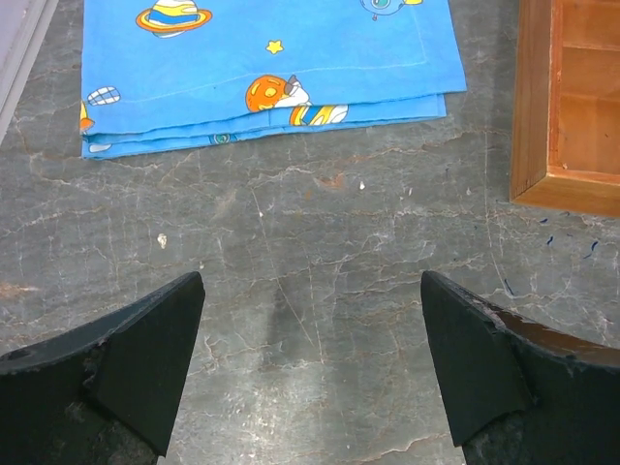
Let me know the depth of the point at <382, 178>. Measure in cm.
about 26.3 centimeters
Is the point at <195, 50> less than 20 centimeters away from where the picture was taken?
no
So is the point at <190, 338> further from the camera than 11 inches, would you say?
no
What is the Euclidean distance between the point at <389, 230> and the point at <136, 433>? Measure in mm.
about 194 millimeters
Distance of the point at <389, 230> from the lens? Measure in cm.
about 25.4 centimeters
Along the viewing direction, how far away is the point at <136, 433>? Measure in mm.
about 94 millimeters
